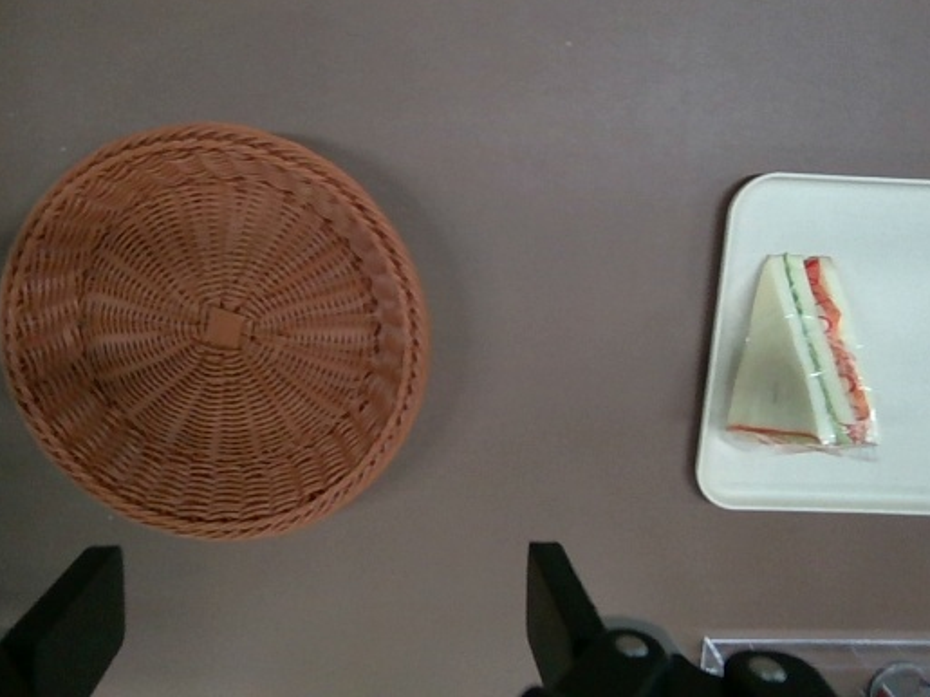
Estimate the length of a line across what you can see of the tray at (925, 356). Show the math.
Actual size ≈ 26.8 cm
Opposite edges: (846, 511), (856, 177)
Size in the image = sqrt((856 - 846)^2 + (511 - 177)^2) = 334 px
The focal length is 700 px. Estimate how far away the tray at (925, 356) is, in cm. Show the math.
Distance = focal length * actual size / size in the image = 700 * 26.8 / 334 = 56.2 cm
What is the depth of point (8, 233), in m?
0.517
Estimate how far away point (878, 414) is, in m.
0.550
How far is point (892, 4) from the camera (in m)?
0.498
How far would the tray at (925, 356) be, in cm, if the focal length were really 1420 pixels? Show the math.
Distance = focal length * actual size / size in the image = 1420 * 26.8 / 334 = 113.9 cm
